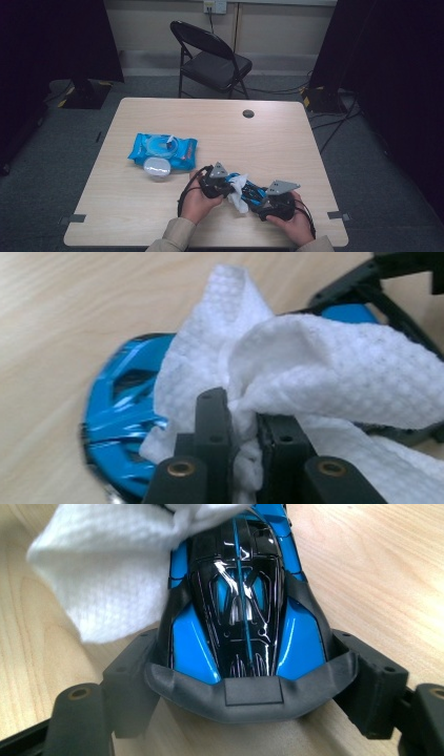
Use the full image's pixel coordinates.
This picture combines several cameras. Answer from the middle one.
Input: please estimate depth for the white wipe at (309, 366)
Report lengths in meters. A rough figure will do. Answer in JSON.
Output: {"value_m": 0.08}
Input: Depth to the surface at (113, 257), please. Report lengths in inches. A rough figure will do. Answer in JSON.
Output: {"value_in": 8}
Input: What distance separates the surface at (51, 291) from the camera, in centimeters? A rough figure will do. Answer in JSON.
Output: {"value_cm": 18}
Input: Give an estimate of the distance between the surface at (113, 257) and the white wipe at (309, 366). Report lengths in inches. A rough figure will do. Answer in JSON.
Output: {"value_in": 6}
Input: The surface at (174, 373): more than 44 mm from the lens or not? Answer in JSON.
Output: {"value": true}
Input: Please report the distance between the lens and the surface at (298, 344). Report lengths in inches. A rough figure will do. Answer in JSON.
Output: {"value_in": 3}
